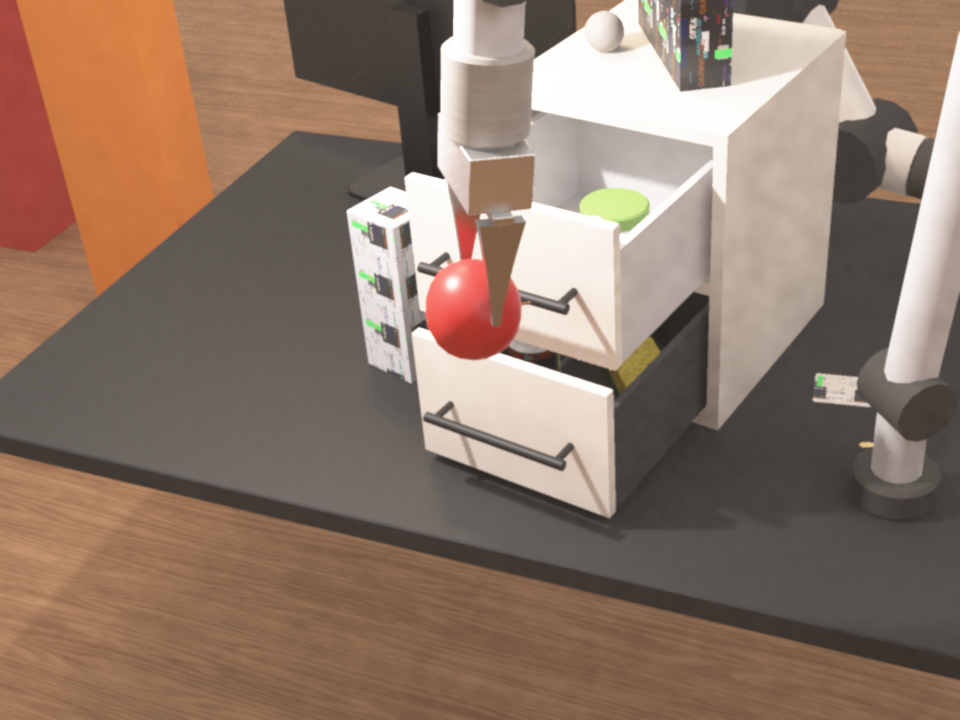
Taking the spot at pixel (x=941, y=286) as the reference, the box @ (x=387, y=281) is farther away by 0.3 m.
The ball @ (x=604, y=31) lies at roughly 1.4 m from the camera.
Comparing the spot at pixel (x=754, y=221) with the spot at pixel (x=389, y=644), the nearer to the camera is the spot at pixel (x=754, y=221).
The distance between the lens and the spot at pixel (x=519, y=338) is 1.3 m.
Depth comparison of the spot at pixel (x=459, y=194) and the spot at pixel (x=667, y=400): the farther is the spot at pixel (x=667, y=400).
In camera coordinates, the spot at pixel (x=473, y=295) has a depth of 1.0 m.
